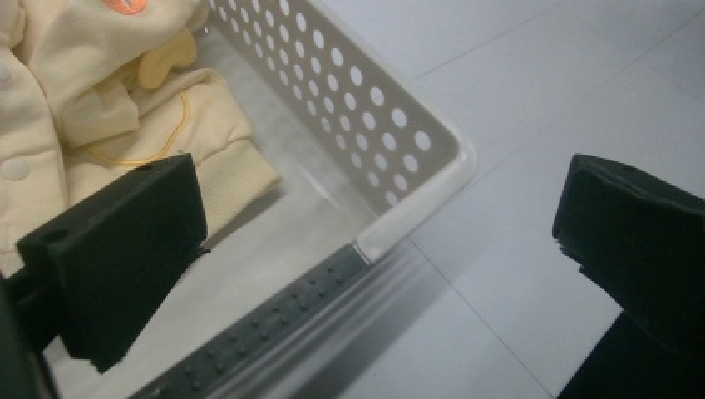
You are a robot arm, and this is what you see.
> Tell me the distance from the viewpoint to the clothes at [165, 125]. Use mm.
207mm from the camera.
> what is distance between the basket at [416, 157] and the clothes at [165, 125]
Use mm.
145mm or so.
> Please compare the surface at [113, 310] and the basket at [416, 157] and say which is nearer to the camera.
Going with the surface at [113, 310].
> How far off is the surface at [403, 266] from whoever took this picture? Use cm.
About 20.0cm from the camera.
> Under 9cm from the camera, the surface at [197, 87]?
Nope
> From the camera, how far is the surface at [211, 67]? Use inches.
About 9.9in from the camera.
